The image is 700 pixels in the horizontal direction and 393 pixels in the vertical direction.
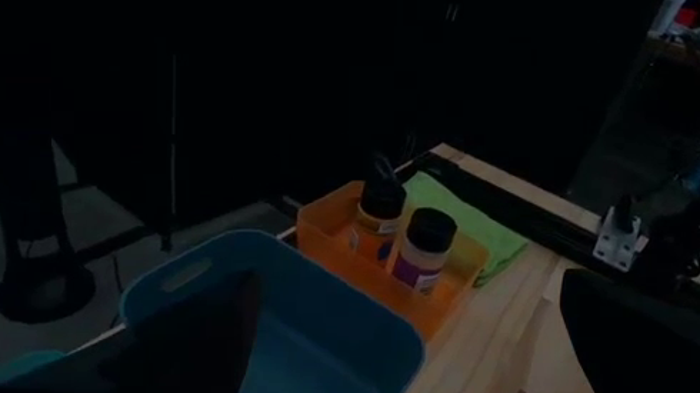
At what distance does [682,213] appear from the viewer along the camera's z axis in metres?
0.55

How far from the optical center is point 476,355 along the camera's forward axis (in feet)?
1.50

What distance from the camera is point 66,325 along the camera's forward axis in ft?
4.54

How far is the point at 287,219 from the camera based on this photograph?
6.679 ft

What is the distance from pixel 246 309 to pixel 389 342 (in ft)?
0.99

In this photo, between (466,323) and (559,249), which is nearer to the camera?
(466,323)

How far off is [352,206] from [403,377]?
0.26m

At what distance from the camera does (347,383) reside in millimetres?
399

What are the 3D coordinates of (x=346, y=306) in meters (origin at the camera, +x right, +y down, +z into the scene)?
(-0.003, 0.095, 0.394)

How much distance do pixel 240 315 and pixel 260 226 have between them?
6.219 ft

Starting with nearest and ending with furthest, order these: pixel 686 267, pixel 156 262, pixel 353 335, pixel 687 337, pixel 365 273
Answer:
1. pixel 687 337
2. pixel 353 335
3. pixel 365 273
4. pixel 686 267
5. pixel 156 262

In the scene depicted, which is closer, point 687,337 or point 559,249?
point 687,337

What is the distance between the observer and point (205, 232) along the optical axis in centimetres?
186.9

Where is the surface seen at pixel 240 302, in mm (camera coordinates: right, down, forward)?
(-22, 21, 92)

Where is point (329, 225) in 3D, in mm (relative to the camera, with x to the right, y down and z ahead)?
(-24, 33, 536)

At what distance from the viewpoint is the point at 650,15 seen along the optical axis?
1116mm

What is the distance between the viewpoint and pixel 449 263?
544mm

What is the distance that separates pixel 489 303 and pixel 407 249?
154mm

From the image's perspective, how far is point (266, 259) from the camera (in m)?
0.43

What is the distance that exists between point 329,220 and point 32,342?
1.23m

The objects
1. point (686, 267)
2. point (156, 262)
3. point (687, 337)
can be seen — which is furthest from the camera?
point (156, 262)

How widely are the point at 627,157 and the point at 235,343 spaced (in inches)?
136.12

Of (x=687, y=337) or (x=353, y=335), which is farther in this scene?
(x=353, y=335)
